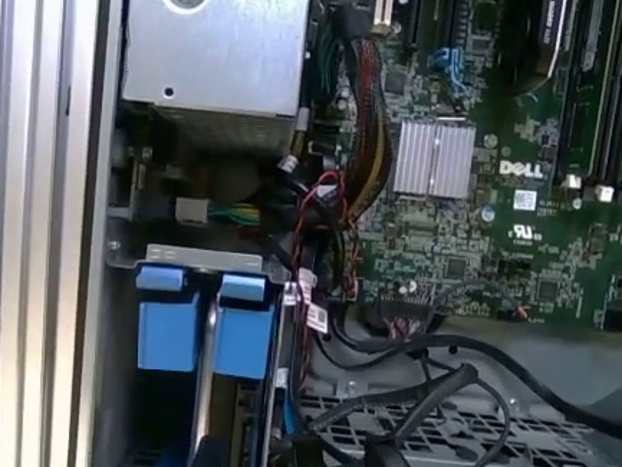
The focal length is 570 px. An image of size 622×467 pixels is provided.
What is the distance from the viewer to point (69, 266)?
1.185 ft

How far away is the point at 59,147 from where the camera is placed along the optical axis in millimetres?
363

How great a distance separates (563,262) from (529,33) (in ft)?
0.464

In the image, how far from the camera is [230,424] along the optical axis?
0.219 metres

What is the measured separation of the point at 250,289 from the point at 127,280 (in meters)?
0.052

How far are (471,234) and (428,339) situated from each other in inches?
2.73

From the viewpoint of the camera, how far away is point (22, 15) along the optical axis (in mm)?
357

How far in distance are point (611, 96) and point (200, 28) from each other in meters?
0.251

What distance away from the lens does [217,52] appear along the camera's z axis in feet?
0.663

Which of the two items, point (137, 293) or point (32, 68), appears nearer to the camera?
point (137, 293)

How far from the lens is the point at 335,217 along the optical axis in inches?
11.02

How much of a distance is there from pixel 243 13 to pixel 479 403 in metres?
0.286

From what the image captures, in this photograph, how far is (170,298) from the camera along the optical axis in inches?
8.37

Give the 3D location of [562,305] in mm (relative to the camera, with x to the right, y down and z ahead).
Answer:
(155, 45, 367)

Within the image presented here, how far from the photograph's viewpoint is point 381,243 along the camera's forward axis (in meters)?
0.354

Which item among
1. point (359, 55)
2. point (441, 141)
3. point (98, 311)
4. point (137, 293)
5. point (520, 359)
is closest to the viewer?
point (98, 311)

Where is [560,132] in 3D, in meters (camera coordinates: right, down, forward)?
(0.147, -0.059, 0.360)

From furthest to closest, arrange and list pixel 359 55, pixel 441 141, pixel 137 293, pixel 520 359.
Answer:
pixel 520 359 > pixel 441 141 > pixel 359 55 > pixel 137 293

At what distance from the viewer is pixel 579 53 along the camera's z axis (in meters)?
0.351

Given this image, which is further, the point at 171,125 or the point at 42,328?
the point at 42,328

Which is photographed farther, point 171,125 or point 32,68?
point 32,68

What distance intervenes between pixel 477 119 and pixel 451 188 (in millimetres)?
44

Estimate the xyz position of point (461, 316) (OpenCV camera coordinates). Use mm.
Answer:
(95, 53, 369)
